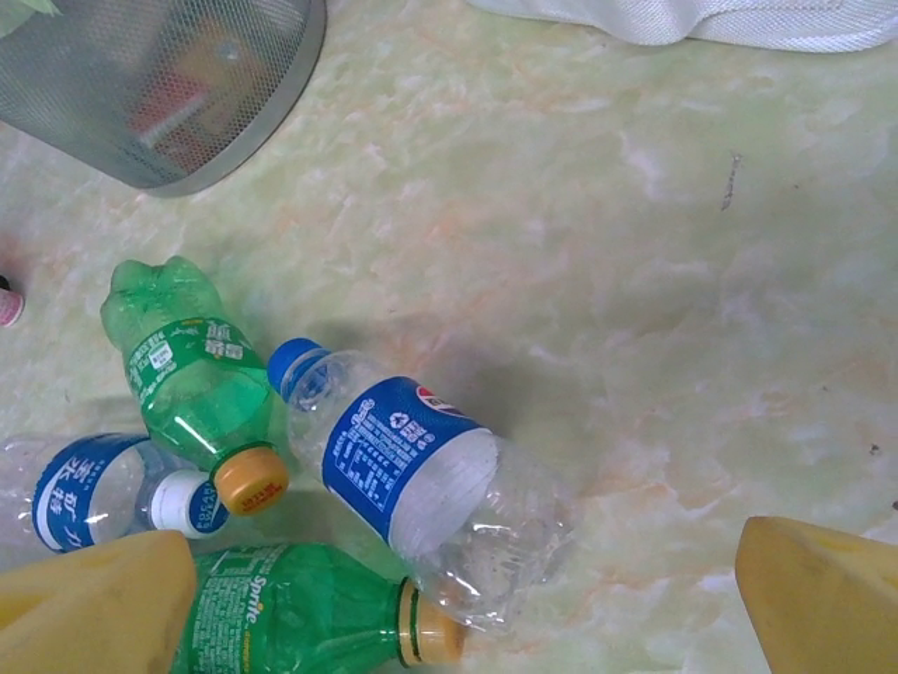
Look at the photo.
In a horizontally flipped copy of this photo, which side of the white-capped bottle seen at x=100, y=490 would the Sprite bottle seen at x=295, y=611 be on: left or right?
Left
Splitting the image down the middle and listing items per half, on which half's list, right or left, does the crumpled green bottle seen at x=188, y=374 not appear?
Right
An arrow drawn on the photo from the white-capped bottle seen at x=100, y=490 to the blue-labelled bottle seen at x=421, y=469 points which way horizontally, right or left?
Right
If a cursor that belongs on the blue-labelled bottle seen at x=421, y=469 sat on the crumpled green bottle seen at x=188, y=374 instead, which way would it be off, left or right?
Left
